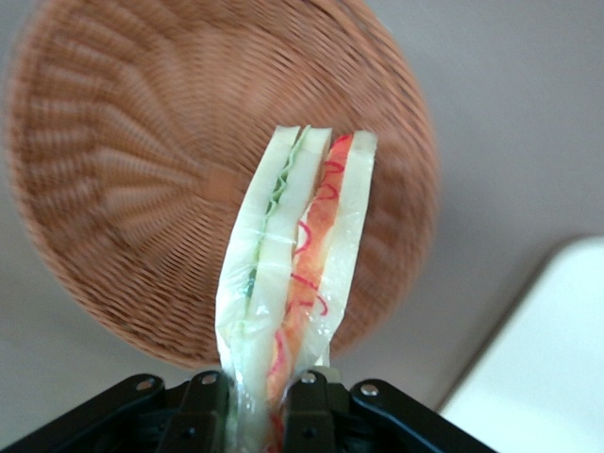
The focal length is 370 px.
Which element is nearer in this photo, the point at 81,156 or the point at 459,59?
the point at 459,59

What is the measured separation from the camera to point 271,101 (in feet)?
0.843

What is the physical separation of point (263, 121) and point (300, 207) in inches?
5.30

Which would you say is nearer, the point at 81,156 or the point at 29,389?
the point at 81,156

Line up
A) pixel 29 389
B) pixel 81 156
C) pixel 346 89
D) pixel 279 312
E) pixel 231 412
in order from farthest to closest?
pixel 29 389 → pixel 81 156 → pixel 346 89 → pixel 279 312 → pixel 231 412

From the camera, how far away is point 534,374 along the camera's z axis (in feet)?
1.029

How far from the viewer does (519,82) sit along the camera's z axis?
0.804 ft

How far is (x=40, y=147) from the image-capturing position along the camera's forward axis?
10.14 inches

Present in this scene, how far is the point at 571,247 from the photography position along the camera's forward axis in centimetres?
27.4

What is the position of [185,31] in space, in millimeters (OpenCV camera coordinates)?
(-81, -136, 247)

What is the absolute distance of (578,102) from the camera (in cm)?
24.4

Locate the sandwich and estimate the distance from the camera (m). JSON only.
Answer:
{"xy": [293, 283], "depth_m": 0.134}

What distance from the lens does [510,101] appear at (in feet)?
0.819

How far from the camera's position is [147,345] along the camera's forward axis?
29.1cm

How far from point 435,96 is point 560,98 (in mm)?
81

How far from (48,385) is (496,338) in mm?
461

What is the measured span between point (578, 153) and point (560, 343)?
156mm

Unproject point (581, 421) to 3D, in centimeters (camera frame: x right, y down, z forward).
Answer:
(24.5, 16.8, 32.3)
